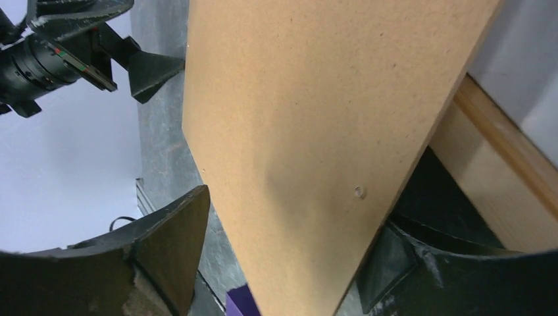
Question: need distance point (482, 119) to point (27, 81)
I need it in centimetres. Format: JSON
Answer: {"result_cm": 40.8}

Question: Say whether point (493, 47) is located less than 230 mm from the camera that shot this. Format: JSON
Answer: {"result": true}

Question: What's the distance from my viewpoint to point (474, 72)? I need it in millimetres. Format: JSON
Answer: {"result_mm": 99}

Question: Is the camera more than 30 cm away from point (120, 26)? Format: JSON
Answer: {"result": true}

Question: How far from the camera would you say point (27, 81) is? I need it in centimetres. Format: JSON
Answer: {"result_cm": 30.7}

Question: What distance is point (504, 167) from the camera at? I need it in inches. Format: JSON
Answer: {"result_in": 3.2}

